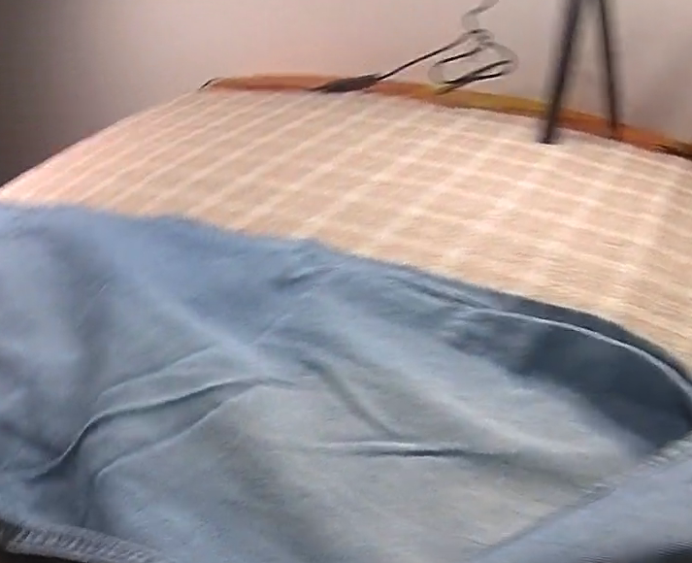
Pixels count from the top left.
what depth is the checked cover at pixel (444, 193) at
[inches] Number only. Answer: 17.0
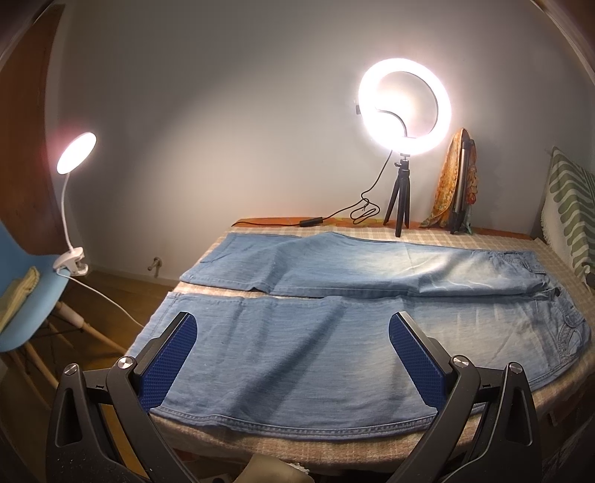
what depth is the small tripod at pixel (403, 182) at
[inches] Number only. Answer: 19.8
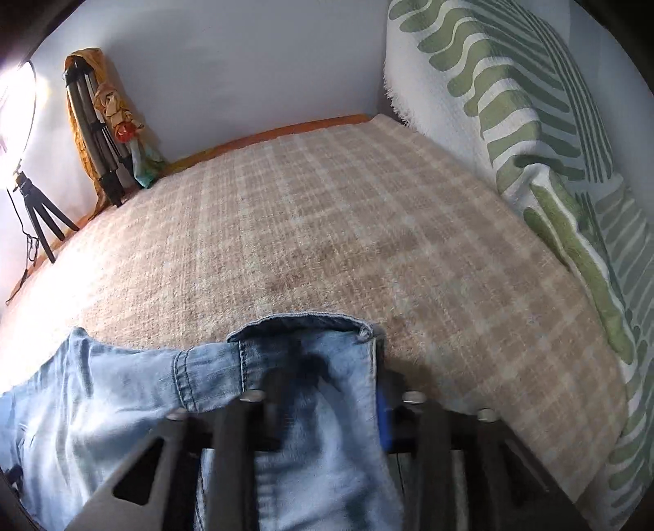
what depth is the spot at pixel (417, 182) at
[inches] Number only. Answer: 8.6
